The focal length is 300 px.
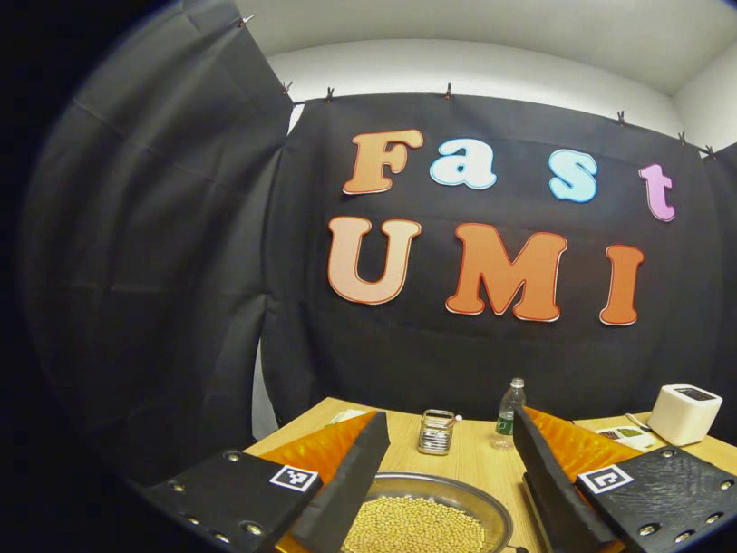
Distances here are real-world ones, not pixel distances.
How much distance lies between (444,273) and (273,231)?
0.635m

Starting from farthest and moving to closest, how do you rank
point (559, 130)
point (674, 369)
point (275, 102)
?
point (275, 102), point (559, 130), point (674, 369)

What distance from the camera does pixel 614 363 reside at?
612 mm

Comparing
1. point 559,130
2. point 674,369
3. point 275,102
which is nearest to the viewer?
point 674,369

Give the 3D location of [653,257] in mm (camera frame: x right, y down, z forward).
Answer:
(874, -65, 578)

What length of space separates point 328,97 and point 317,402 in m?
1.353

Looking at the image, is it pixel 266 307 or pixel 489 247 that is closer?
pixel 489 247

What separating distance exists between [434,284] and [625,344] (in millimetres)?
658

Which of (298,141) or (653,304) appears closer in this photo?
(653,304)

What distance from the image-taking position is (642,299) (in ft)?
1.928

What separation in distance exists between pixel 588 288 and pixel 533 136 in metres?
0.628

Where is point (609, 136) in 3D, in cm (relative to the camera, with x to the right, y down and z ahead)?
(84.2, -60.7, 66.9)

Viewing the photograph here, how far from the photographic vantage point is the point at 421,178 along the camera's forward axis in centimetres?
88.4

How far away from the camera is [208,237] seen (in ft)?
2.741

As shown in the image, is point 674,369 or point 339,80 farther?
point 339,80

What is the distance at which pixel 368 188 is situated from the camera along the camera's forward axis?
931mm

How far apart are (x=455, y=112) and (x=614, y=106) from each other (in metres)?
0.774

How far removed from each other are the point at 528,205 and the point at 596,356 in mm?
592

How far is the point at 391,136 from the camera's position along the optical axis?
0.908 metres

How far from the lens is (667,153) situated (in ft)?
1.785

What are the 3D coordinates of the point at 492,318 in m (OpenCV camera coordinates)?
(0.367, 0.148, 0.805)

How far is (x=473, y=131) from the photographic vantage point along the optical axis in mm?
837

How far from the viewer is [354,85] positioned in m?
1.071
